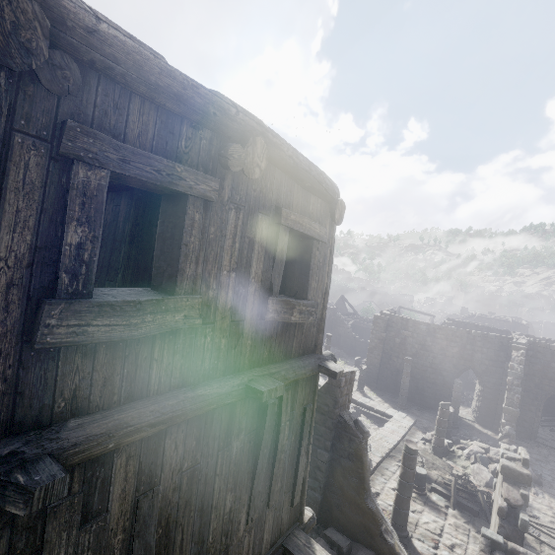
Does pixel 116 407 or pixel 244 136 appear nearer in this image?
pixel 116 407

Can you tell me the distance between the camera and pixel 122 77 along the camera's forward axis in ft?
7.16

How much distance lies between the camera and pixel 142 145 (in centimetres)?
240

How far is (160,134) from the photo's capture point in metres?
2.52

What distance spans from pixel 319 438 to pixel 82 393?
10305mm

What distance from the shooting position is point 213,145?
9.74 feet

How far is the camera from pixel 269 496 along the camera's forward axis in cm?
452

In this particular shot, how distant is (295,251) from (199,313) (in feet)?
7.36

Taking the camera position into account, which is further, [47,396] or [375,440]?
[375,440]

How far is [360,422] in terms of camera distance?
10855mm

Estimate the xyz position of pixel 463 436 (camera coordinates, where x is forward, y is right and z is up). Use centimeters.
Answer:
(2102, 1178, -1002)

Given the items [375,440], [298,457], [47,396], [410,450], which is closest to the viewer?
[47,396]

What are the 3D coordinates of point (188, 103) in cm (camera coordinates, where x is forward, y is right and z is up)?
(261, -76, 150)

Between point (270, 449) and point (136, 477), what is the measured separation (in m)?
2.19

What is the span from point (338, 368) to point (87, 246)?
4.14m

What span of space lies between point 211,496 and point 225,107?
401 centimetres

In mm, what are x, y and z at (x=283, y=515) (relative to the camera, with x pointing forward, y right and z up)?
(5002, 77, -3631)

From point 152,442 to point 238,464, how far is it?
1.48 meters

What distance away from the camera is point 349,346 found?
4157 cm

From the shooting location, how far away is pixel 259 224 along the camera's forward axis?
3659 mm

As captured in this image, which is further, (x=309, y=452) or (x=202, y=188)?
(x=309, y=452)

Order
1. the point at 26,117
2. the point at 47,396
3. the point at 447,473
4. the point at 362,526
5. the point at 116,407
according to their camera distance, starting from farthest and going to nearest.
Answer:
1. the point at 447,473
2. the point at 362,526
3. the point at 116,407
4. the point at 47,396
5. the point at 26,117

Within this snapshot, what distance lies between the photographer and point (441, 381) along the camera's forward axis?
26.9m
